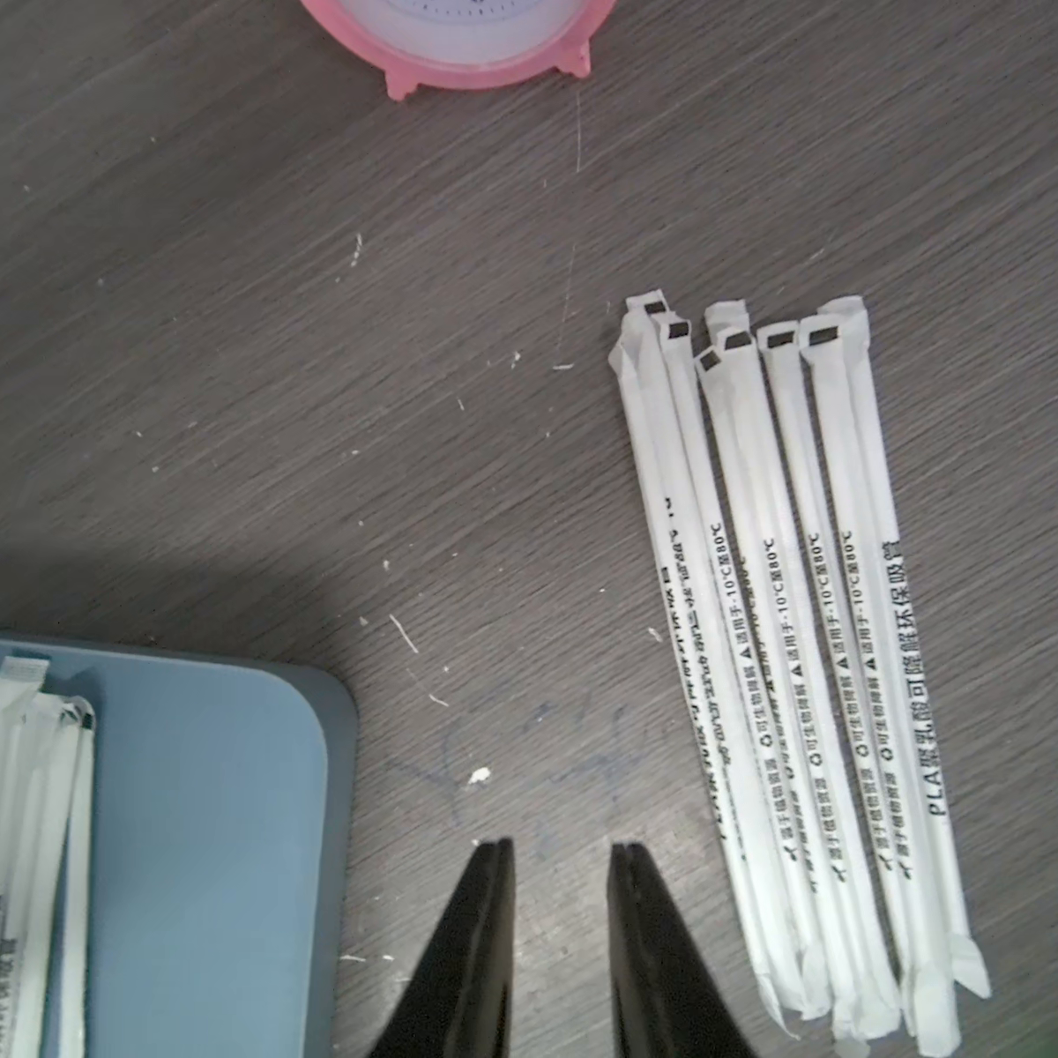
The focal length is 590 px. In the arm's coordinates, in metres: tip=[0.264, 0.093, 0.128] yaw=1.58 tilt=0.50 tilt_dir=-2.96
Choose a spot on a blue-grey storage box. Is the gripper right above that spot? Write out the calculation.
Blue-grey storage box: pixel (224, 740)
Going straight down, the gripper lands at: (614, 690)
Gap right in the picture ≈ -0.145 m
Gap up in the picture ≈ -0.020 m
Picture right, in the arm's axes = (cos(yaw), sin(yaw)) = (cos(1.58), sin(1.58)) = (-0.009, 1.000)
Picture up, in the arm's axes = (-sin(yaw), cos(yaw)) = (-1.000, -0.009)
Move = gap right × picture right + gap up × picture up = -0.145 × (-0.009, 1.000) + (-0.020) × (-1.000, -0.009) = (0.021, -0.145) m
Goal = tip + move = (0.264, 0.093) + (0.021, -0.145) = (0.285, -0.052) m
Length of the move = √(0.021² + (-0.145)²) = 0.147 m
Lined up (within 0.02 m)? 0.147 ≥ 0.02, so no
